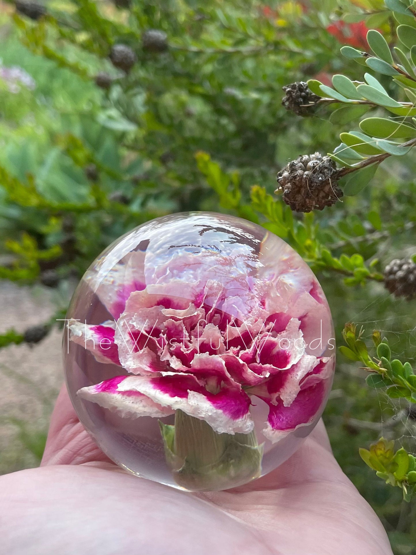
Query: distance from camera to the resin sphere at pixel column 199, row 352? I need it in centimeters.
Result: 22.2 centimeters.
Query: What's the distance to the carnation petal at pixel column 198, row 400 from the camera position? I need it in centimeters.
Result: 21.7 centimeters.
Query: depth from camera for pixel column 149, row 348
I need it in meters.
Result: 0.226 meters.
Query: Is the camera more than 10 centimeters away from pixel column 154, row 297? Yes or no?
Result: Yes.
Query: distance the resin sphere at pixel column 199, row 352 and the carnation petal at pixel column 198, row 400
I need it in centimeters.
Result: 1.4 centimeters.
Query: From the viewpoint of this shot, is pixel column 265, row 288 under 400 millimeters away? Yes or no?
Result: Yes.
